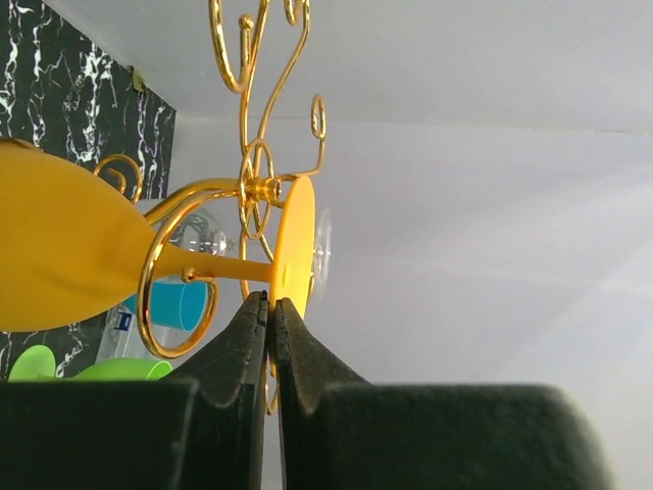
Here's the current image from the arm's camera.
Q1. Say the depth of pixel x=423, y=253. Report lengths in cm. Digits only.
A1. 75.5

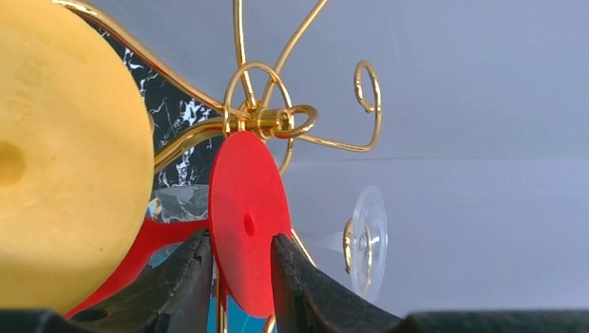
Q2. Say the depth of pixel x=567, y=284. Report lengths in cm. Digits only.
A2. 58.9

